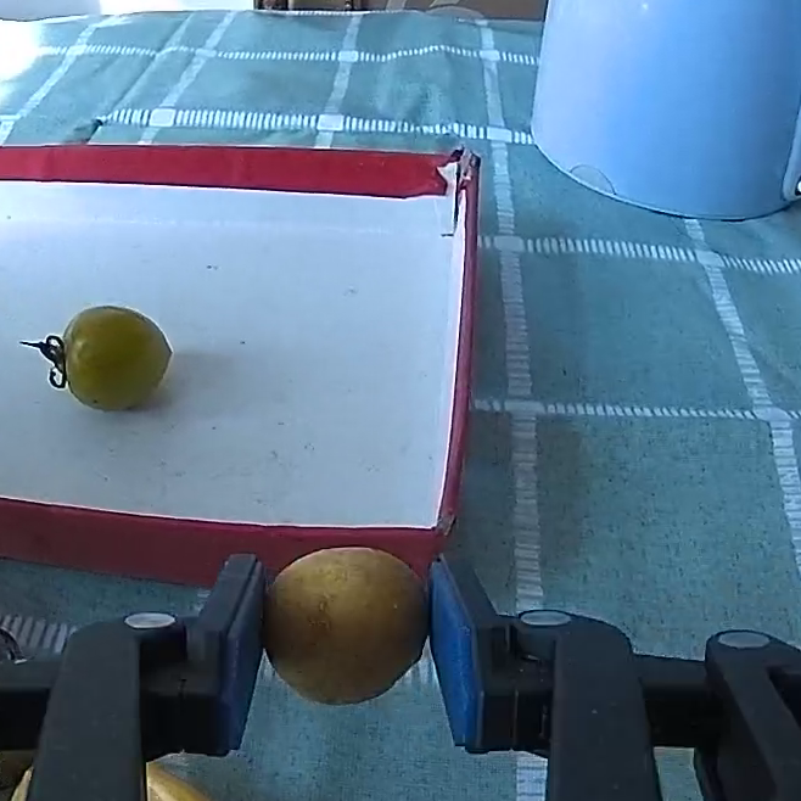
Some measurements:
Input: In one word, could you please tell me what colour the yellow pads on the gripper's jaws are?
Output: Blue
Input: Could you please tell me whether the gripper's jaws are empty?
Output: No, they are holding a round, brownish object.
Input: What's the minimum gripper opening that fits around the green tomato at column 116, row 356? Tell me briefly.
Output: Around 1.4 inches, I'd say.
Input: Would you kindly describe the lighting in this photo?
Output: Daylight, with a bright top-left corner.
